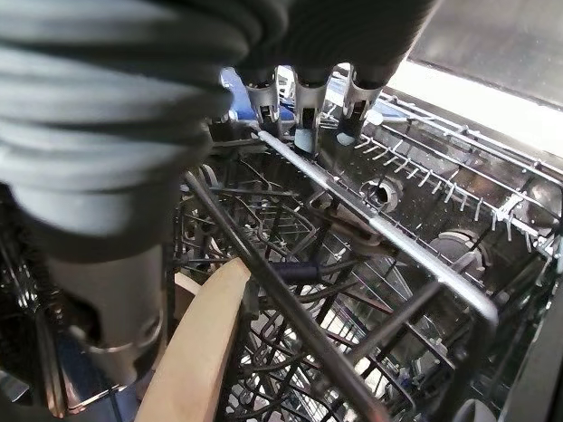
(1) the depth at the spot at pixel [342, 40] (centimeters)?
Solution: approximately 7.0cm
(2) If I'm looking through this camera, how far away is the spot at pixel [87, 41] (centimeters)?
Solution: approximately 3.9cm
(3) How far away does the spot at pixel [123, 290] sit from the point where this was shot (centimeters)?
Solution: approximately 6.8cm
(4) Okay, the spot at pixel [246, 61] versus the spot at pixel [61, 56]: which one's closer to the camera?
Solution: the spot at pixel [61, 56]
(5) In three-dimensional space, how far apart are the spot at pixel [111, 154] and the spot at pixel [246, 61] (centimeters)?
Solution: approximately 3.9cm
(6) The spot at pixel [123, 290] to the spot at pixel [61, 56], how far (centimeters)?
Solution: approximately 5.1cm
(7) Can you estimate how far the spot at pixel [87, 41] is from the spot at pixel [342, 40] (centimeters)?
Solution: approximately 5.4cm
